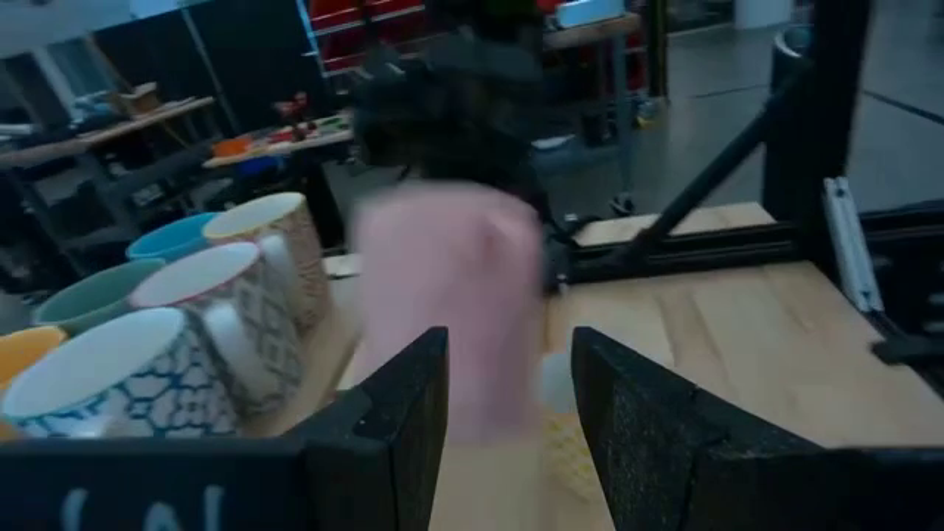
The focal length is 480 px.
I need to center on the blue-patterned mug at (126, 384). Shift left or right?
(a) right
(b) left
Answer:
b
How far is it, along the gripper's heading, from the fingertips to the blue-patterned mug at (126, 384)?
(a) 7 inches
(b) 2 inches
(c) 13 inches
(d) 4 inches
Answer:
d
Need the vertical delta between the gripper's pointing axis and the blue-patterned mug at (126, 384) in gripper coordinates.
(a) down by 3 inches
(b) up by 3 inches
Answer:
a
